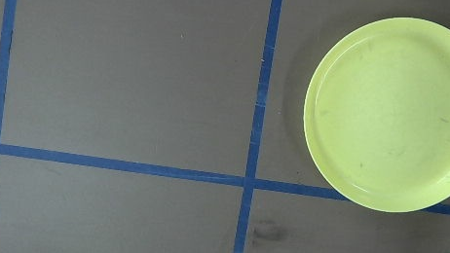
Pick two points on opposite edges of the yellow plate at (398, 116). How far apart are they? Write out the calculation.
Physical size ≈ 18.5 cm
Edge pixels: (399, 18), (399, 211)
Size in pixels = 211 − 18 = 193 px
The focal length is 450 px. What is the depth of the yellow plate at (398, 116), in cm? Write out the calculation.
Distance from the camera = focal length × physical size ÷ size in pixels = 450 × 18.5 ÷ 193 = 43.1 cm
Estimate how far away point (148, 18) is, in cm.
41.9
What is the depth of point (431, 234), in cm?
45.3
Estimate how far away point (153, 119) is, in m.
0.43
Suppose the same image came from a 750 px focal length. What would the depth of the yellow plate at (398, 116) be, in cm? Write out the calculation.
Distance from the camera = focal length × physical size ÷ size in pixels = 750 × 18.5 ÷ 193 = 71.9 cm
